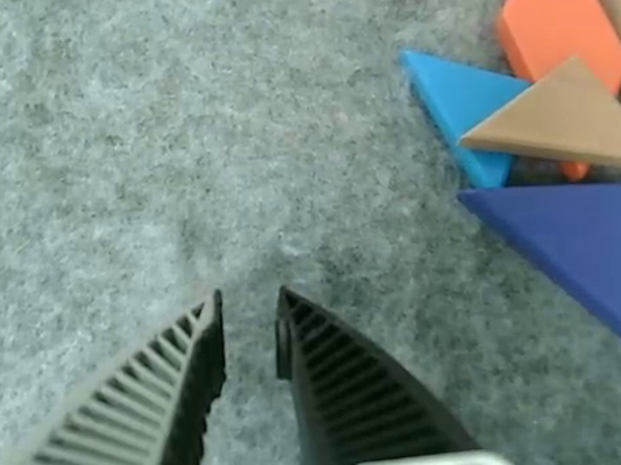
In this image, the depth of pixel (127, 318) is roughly 149 millimeters.
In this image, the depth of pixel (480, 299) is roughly 147 millimeters.
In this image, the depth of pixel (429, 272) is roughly 149 millimeters.
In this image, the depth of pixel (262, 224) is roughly 153 millimeters.
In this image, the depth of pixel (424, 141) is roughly 157 millimeters.
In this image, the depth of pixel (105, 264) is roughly 152 millimeters.
